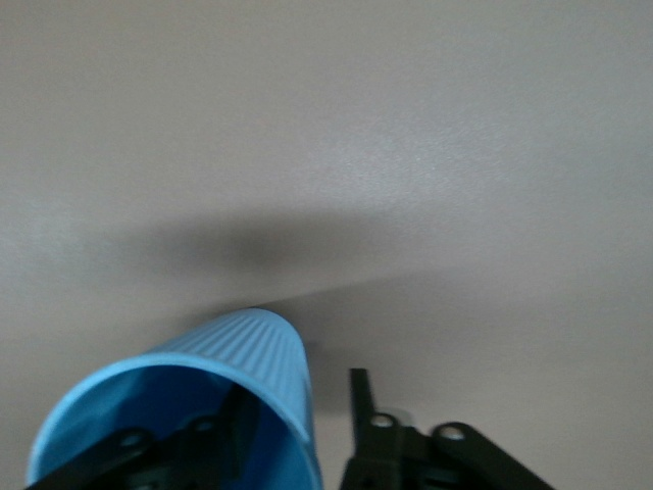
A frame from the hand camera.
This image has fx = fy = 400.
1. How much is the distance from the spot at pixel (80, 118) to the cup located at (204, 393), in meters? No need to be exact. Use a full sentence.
The real-world distance between the spot at pixel (80, 118) and the cup located at (204, 393) is approximately 0.16m.
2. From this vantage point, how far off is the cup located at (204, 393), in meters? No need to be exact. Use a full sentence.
From the viewpoint of this photo, the cup located at (204, 393) is 0.21m away.
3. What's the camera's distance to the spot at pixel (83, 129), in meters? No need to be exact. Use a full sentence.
The range from the camera to the spot at pixel (83, 129) is 0.21m.
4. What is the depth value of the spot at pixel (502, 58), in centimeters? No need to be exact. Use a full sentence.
In this image, the depth of the spot at pixel (502, 58) is roughly 20cm.
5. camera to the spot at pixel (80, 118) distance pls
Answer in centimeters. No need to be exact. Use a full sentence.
The spot at pixel (80, 118) is at a depth of 21cm.
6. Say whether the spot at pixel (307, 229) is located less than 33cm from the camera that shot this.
Yep
